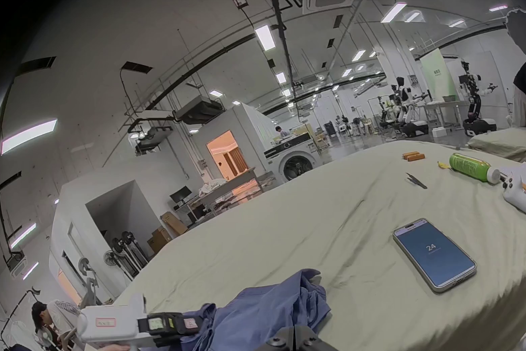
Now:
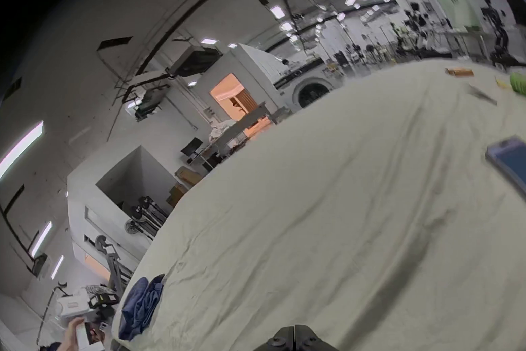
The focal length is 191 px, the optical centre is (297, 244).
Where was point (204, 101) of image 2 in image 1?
[200, 152]
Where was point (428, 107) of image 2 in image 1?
[370, 197]
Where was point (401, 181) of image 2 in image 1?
[330, 257]
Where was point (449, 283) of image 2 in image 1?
[341, 316]
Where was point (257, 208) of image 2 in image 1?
[235, 267]
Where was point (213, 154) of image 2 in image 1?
[199, 206]
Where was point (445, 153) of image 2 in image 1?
[364, 237]
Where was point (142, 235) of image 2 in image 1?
[119, 270]
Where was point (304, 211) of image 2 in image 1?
[267, 274]
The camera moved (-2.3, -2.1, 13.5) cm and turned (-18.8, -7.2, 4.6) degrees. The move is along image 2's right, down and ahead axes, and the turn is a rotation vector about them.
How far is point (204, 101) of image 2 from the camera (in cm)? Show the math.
In image 1: (200, 152)
Lens distortion: too large to triangulate
Estimated depth ≈ 515.4 cm
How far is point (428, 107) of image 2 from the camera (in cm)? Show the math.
In image 1: (370, 197)
Lens distortion: too large to triangulate
Estimated depth ≈ 25.2 cm
